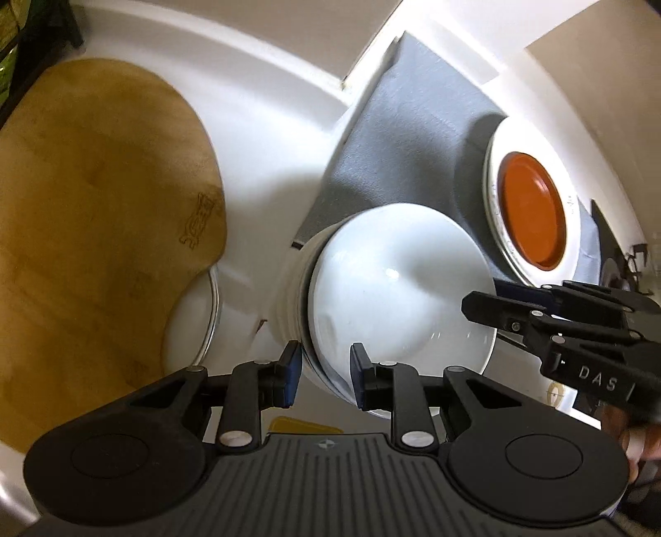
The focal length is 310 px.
Tell me the distance from the viewpoint to the white flowered plate at <494, 215>. [centimetres] -> 27.6 centimeters.
Tell me the distance from the viewpoint to the spot at <177, 198>. [centimetres] -> 20.1 centimeters.
Tell me the distance from the viewpoint to the wooden cutting board at <103, 207>. [centimetres] -> 18.0 centimeters.
Tell me the distance from the viewpoint to the grey mat at <405, 136>. [centimetres] -> 26.7 centimeters.
Tell me the distance from the viewpoint to the orange plate at <531, 211>. [centimetres] -> 31.4 centimeters.
Tell me the distance from the viewpoint to the spot at <183, 218>. [centimetres] -> 20.4 centimeters.
